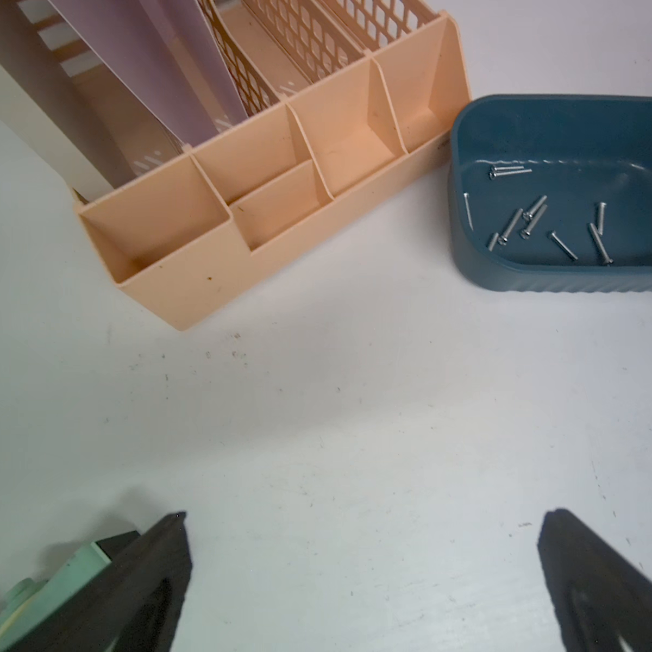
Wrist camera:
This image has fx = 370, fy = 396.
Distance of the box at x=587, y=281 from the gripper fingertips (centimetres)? 28.1
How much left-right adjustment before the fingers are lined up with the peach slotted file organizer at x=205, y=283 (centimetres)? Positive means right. -12.4
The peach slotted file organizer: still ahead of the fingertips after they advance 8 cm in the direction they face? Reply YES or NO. YES
